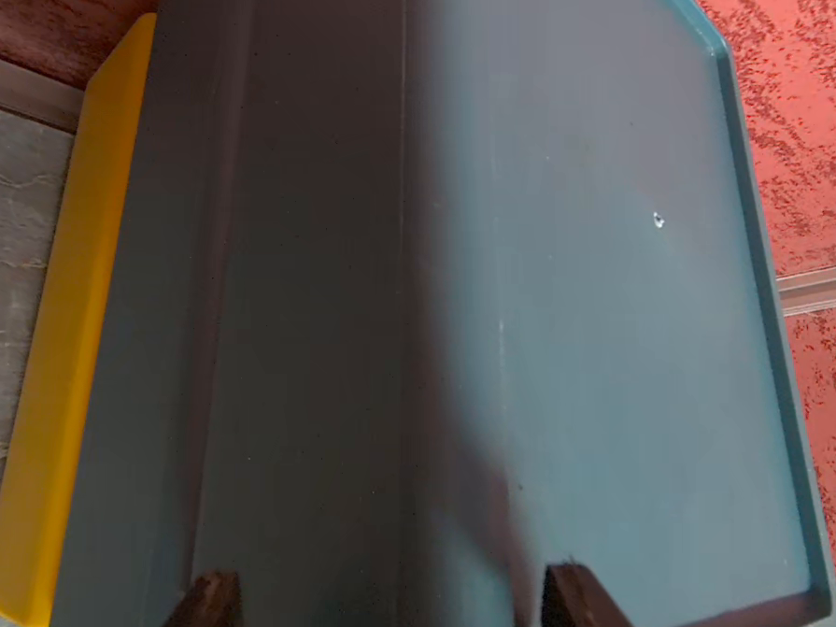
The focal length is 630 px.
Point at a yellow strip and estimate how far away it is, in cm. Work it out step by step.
Location: (22, 560)
Endpoints: (12, 620), (116, 48)
Size in pixels = √((116 - 12)² + (620 - 48)²) = 581 px
Real size ≈ 19.6 cm
Distance from the camera = focal length × real size / size in pixels = 630 × 19.6 / 581 = 21.3 cm
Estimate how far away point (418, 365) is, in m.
0.10
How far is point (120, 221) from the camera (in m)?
0.21
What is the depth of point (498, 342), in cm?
10.6
